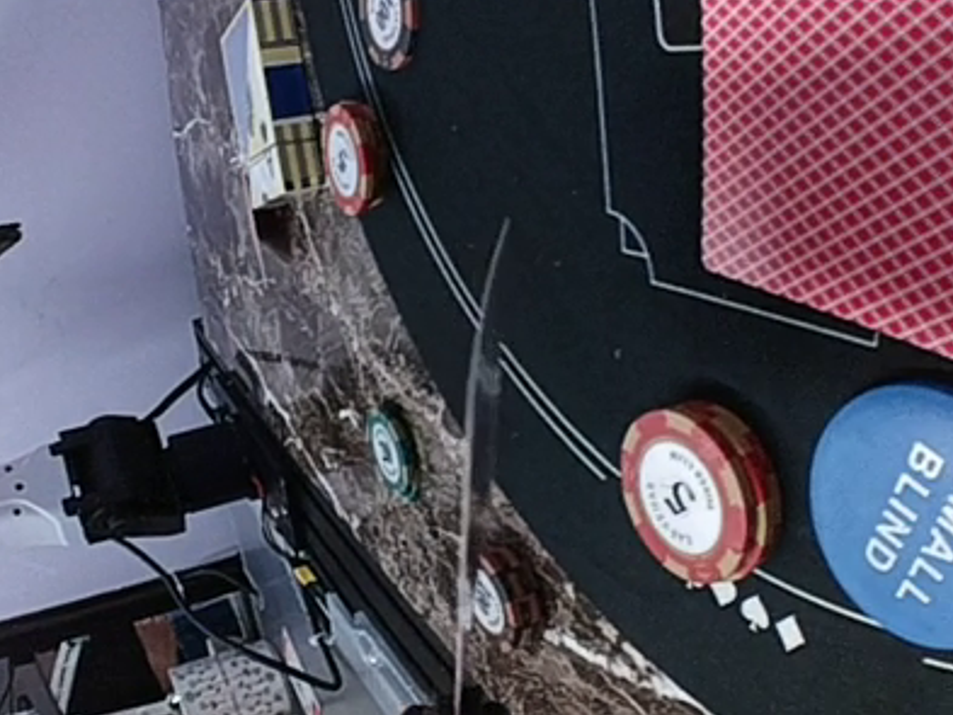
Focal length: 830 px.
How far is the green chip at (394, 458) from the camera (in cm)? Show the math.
Actual size ≈ 4.0 cm
Edges: (381, 405), (404, 497)
Size in pixels = sqrt((404 - 381)^2 + (497 - 405)^2) = 95 px
Distance from the camera = focal length * actual size / size in pixels = 830 * 4.0 / 95 = 34.9 cm
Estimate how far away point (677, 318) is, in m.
0.173
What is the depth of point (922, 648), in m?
0.127
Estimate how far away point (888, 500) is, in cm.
12.6
